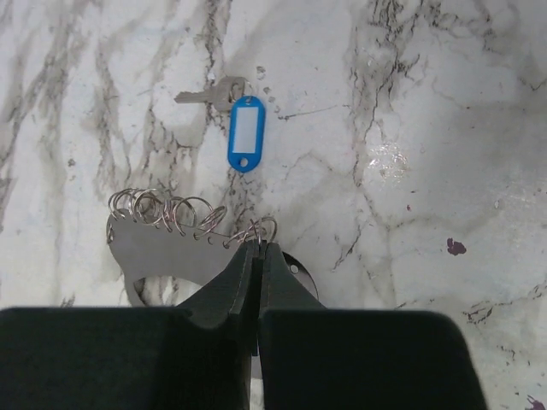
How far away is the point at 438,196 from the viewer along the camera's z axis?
175 mm

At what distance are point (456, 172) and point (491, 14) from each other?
0.089 meters

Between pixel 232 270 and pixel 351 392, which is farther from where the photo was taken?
pixel 232 270

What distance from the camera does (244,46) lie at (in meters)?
0.225

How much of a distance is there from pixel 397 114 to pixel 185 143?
0.449 feet

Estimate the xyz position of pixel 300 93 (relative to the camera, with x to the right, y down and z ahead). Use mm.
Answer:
(15, -72, 207)

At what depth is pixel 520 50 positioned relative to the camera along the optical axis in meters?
0.171

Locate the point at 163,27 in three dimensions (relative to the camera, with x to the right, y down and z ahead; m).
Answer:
(-0.085, -0.137, 0.251)

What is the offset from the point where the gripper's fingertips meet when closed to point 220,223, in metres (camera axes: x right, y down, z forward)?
(-0.029, -0.010, 0.063)

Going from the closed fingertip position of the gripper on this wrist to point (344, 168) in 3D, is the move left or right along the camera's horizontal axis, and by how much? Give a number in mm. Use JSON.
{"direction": "right", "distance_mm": 46}

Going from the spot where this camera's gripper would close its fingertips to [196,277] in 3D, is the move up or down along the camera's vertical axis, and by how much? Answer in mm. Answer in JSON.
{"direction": "down", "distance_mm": 22}

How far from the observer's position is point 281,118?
0.686 ft

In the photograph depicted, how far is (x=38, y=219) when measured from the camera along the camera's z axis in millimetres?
266

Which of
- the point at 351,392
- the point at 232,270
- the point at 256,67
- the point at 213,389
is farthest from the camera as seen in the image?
the point at 256,67

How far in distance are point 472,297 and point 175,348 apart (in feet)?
0.546

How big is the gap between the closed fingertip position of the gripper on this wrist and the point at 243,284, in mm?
52

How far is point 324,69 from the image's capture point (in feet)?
0.671

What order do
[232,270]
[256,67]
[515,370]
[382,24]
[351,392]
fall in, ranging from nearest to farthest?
[351,392] < [232,270] < [515,370] < [382,24] < [256,67]

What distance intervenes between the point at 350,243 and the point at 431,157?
0.063 metres

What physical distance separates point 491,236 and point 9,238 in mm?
345

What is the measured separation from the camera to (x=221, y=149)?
220 mm

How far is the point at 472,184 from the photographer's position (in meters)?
0.170

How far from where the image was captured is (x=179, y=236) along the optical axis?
0.207 meters

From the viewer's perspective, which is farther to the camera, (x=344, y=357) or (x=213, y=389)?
(x=213, y=389)

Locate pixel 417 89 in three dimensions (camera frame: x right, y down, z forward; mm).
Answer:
(79, -67, 185)

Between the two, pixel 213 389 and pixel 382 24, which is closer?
pixel 213 389

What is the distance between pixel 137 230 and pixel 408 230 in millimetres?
166
